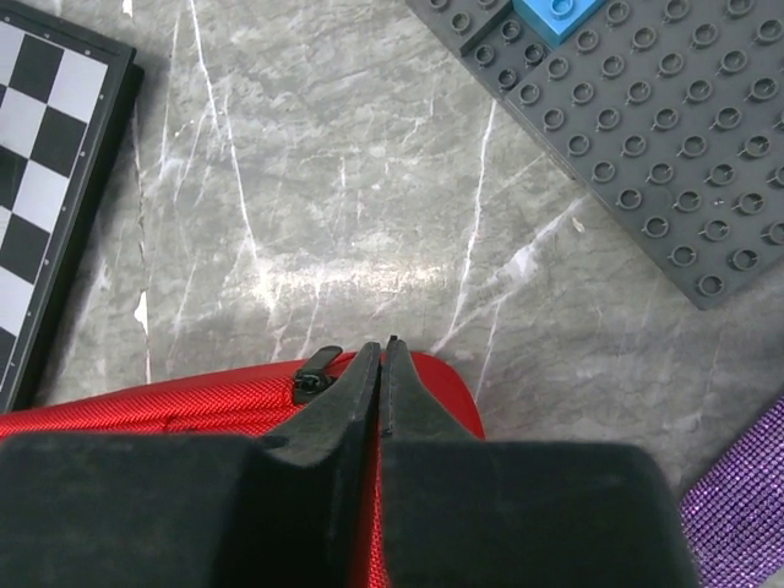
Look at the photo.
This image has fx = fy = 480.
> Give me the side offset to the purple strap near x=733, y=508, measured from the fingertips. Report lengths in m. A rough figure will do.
Right by 0.13 metres.
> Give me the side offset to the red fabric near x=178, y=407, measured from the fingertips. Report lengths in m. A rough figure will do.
Left by 0.09 metres.
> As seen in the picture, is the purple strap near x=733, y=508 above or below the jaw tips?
Below.
